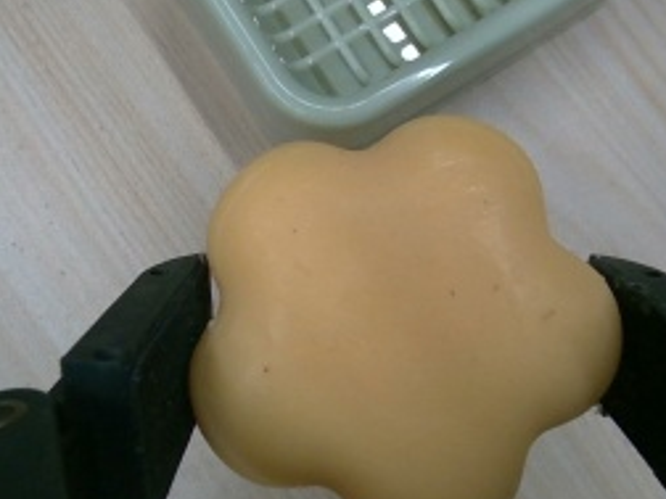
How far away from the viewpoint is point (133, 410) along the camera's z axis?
66 mm

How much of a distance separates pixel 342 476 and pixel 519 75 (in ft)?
0.457

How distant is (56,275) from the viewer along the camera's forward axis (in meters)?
0.158

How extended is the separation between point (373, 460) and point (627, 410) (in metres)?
0.040

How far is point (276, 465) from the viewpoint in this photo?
0.074m

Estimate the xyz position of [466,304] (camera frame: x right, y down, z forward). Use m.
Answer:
(0.017, 0.007, 0.075)

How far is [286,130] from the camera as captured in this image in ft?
0.470

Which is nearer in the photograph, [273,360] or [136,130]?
[273,360]

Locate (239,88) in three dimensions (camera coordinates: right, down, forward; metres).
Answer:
(-0.026, -0.044, 0.158)

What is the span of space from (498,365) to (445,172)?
0.088ft

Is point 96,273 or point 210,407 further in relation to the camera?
point 96,273

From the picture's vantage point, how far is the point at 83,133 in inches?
6.34

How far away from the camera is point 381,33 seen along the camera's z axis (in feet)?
0.503

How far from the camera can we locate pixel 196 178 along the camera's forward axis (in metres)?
0.162

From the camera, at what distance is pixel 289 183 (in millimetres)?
80

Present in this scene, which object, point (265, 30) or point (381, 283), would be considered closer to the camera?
point (381, 283)

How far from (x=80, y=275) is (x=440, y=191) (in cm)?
11.7

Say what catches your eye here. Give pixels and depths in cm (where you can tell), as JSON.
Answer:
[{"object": "green tray", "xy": [342, 85]}, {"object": "green soap dish", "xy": [408, 19], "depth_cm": 15.4}, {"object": "flower-shaped orange soap", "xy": [408, 336], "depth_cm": 7.4}]
